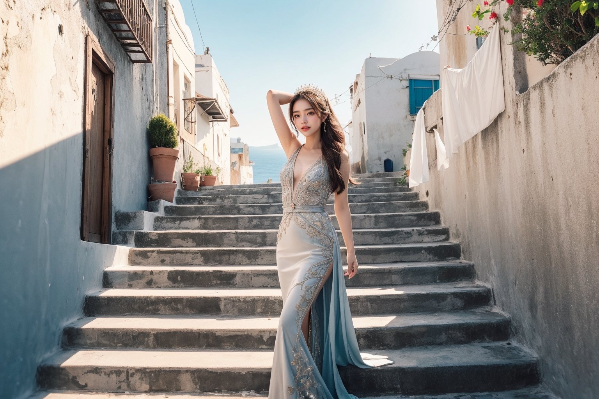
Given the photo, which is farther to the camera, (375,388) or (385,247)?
(385,247)

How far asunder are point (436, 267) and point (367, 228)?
4.72 feet

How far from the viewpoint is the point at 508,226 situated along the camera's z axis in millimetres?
3484

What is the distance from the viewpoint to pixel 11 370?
2.68 m

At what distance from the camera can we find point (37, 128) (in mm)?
3127

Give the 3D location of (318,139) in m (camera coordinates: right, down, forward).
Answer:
(0.12, -0.39, 2.72)

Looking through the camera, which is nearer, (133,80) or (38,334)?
(38,334)

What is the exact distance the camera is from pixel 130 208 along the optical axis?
5504 mm

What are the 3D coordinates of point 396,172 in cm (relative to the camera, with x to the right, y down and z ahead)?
(217, -60, 933)

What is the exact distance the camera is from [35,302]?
2.97 metres

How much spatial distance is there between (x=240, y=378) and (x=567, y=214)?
7.85 ft

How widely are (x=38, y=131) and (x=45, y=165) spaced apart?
0.26 m

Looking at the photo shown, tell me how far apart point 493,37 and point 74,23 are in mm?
3796

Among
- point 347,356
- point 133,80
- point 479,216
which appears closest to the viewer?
point 347,356

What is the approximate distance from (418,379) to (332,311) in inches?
34.1

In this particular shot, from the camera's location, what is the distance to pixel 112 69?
4906 mm

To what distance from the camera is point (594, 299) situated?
2.38 metres

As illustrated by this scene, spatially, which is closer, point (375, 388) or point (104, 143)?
point (375, 388)

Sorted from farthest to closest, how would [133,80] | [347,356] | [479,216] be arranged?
[133,80] > [479,216] > [347,356]

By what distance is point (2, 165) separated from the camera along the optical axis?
2.65 metres

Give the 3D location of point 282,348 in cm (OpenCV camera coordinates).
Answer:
(-9, 80, 224)

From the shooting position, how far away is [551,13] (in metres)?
2.74

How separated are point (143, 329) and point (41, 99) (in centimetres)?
196
